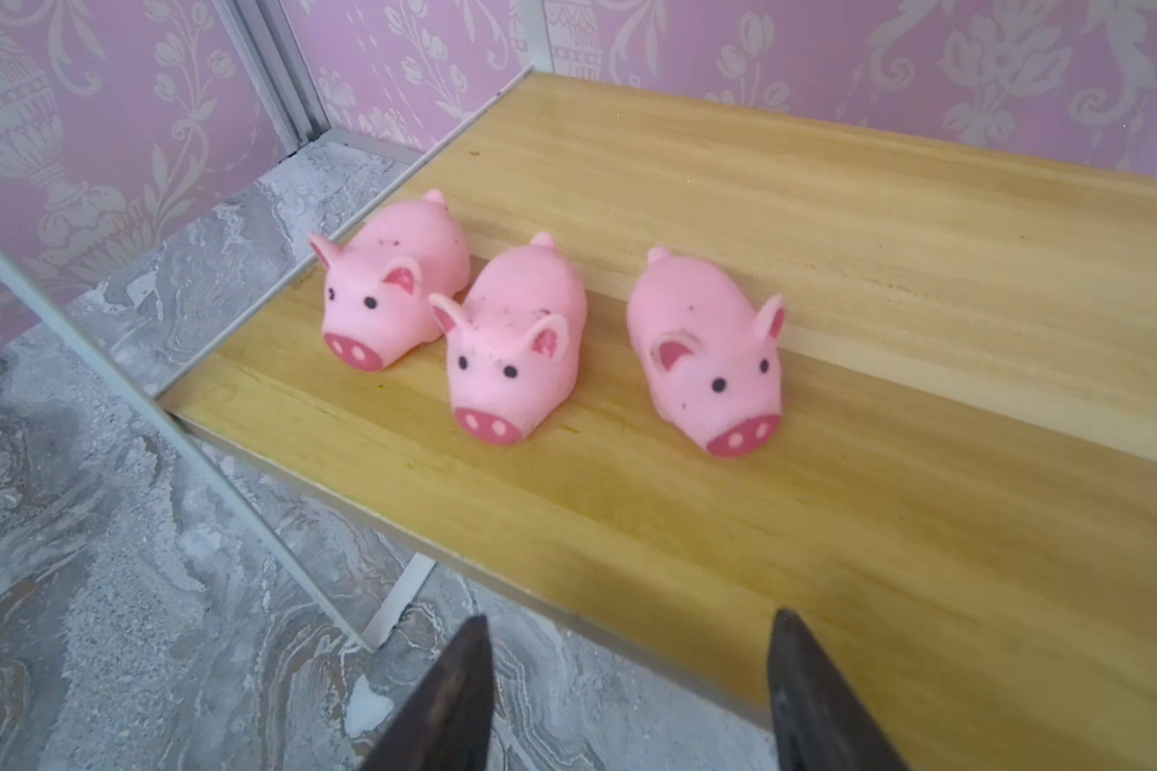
The true width of the toy pig located at (515,327) is 3.7 centimetres.
From where the picture was taken, the toy pig located at (515,327) is about 13.0 centimetres away.
